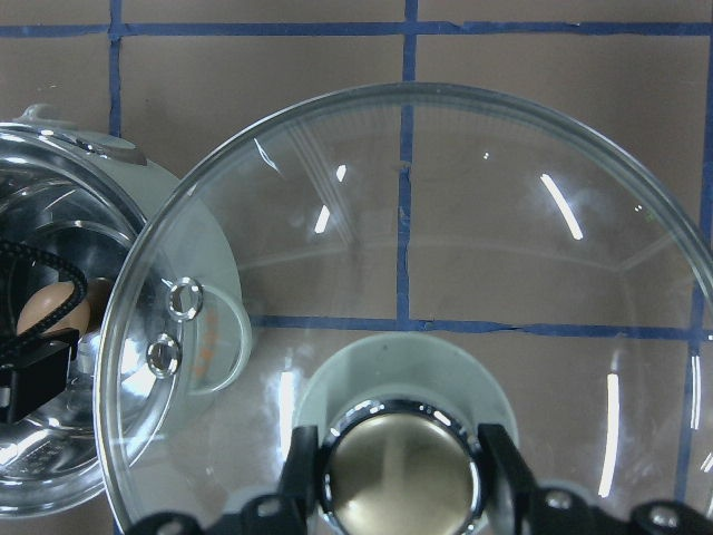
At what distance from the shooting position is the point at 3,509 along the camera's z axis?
0.322m

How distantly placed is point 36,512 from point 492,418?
12.27 inches

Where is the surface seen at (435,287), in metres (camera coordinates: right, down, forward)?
(0.063, 0.016, 0.427)

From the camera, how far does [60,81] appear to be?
0.434 metres

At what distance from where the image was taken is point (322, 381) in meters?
0.161

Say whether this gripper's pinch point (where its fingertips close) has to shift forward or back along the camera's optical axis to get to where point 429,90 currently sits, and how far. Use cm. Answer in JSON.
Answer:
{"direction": "forward", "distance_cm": 3.3}

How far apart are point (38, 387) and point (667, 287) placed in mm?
441

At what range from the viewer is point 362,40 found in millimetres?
416

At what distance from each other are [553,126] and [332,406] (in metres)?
0.126

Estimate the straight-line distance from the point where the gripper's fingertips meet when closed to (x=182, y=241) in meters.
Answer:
0.119

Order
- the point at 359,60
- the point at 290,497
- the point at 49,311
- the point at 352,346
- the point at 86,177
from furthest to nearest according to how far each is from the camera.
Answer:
the point at 359,60
the point at 49,311
the point at 86,177
the point at 352,346
the point at 290,497

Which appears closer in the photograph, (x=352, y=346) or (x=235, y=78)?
(x=352, y=346)

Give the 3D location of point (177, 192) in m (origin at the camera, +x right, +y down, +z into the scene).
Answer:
(-0.069, -0.029, 0.198)

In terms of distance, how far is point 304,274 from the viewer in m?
0.426

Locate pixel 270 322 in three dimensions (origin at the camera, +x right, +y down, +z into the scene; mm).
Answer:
(-72, 45, 423)

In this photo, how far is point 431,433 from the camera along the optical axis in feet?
0.446

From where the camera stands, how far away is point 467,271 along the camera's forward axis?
0.424m

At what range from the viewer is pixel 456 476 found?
0.439 feet

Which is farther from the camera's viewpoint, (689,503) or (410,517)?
(689,503)

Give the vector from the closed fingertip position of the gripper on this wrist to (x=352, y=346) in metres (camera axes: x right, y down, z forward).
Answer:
(-0.014, -0.033, 0.005)

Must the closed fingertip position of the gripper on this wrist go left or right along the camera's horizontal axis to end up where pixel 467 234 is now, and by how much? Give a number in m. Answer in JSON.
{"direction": "right", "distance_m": 0.077}

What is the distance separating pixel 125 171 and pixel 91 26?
0.623 feet

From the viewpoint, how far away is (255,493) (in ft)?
1.149

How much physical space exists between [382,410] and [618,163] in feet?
0.410

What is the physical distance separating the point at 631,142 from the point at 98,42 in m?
0.440

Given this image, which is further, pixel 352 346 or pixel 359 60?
pixel 359 60

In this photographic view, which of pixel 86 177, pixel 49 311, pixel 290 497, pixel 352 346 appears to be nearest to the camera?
pixel 290 497
